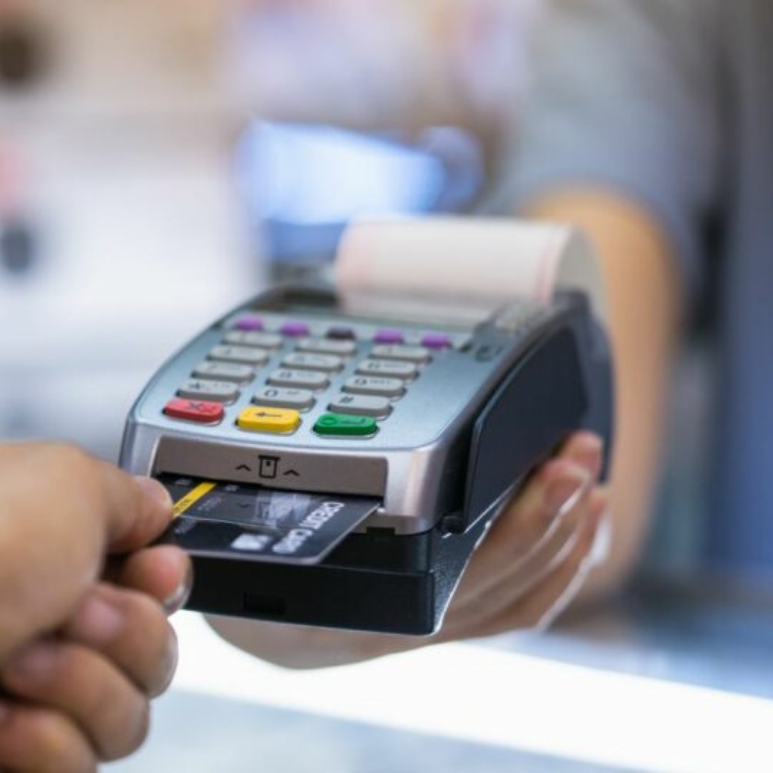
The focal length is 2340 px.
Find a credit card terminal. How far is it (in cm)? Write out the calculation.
Position in the image: (372, 421)
Edge pixels: (191, 553), (594, 257)
Size in pixels = sqrt((594 - 191)^2 + (553 - 257)^2) = 500 px
Real size: about 12.1 cm
Depth = focal length * real size / size in pixels = 2340 * 12.1 / 500 = 56.6 cm
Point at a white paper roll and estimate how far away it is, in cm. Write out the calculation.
Position in the image: (460, 265)
Edge pixels: (334, 269), (596, 265)
Size in pixels = sqrt((596 - 334)^2 + (269 - 265)^2) = 262 px
Real size: about 7.3 cm
Depth = focal length * real size / size in pixels = 2340 * 7.3 / 262 = 65.2 cm
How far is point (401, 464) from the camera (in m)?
0.54
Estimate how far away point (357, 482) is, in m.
0.54
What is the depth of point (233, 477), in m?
0.55
